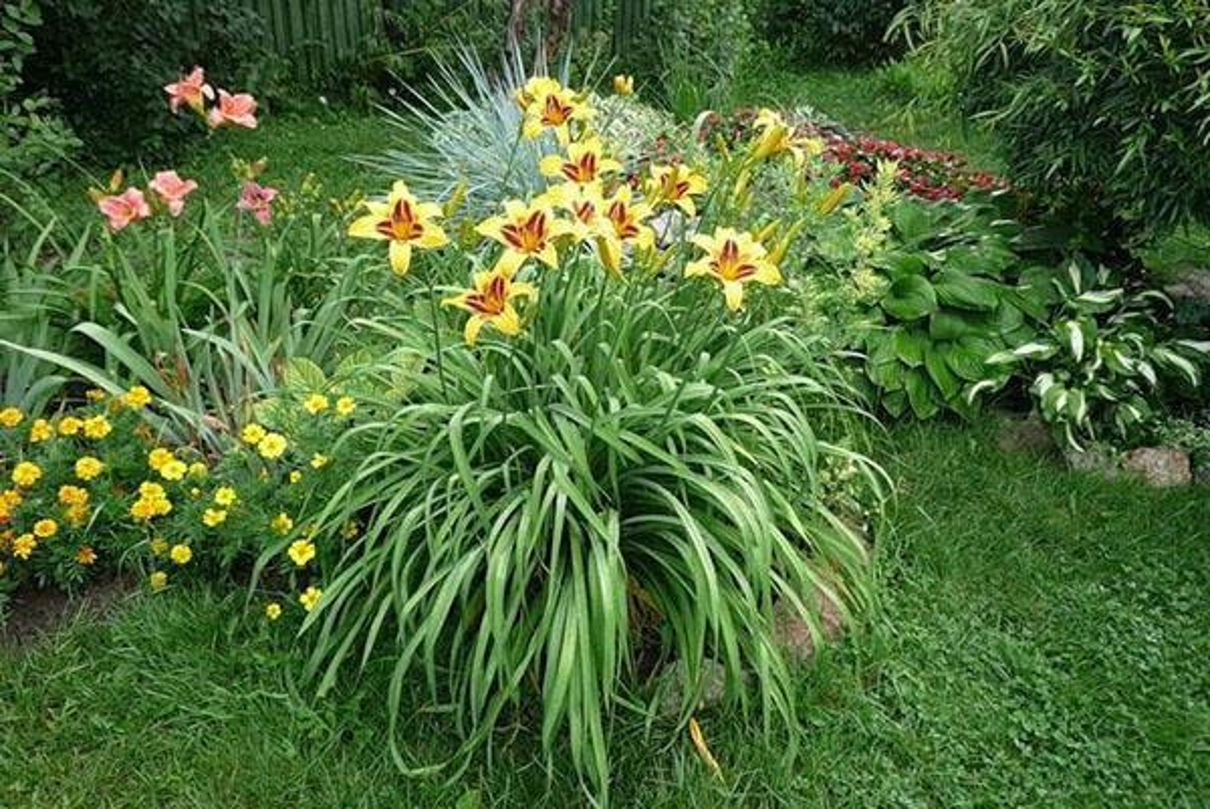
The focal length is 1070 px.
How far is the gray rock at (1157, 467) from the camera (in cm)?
325.6
